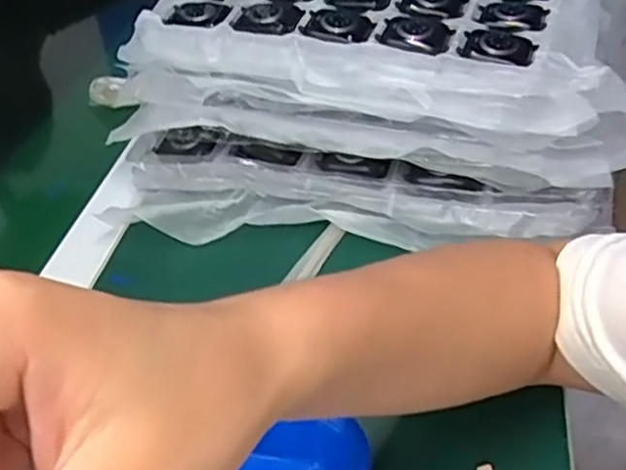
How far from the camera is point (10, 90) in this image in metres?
1.13

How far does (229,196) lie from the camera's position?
1.602ft

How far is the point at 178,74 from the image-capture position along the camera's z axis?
18.47 inches

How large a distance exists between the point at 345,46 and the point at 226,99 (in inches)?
3.53

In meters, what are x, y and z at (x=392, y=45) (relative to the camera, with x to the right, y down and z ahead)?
(0.050, -0.120, 0.429)

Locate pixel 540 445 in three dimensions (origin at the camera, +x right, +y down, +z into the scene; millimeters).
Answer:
(110, 101, 342)

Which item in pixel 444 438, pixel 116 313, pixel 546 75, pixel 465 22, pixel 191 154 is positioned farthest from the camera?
pixel 191 154

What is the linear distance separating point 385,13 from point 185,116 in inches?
6.09

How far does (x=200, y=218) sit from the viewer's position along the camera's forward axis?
1.565ft

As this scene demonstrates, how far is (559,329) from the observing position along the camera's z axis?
31.2cm

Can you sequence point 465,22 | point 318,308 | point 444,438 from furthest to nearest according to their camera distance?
point 465,22
point 444,438
point 318,308

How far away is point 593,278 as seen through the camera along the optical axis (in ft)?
0.97

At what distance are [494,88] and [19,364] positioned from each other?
1.077ft

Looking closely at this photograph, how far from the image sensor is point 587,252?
314mm

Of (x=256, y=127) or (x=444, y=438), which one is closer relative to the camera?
(x=444, y=438)

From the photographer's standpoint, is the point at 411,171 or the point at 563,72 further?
the point at 411,171

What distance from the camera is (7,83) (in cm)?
111.2

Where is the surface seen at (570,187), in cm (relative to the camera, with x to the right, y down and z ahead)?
(15.4, -2.9, 40.7)

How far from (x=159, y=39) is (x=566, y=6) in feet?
0.91

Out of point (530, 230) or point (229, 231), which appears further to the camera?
point (229, 231)

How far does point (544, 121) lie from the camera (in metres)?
0.40

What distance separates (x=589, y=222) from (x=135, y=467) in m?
0.34

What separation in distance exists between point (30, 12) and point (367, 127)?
81.7 centimetres
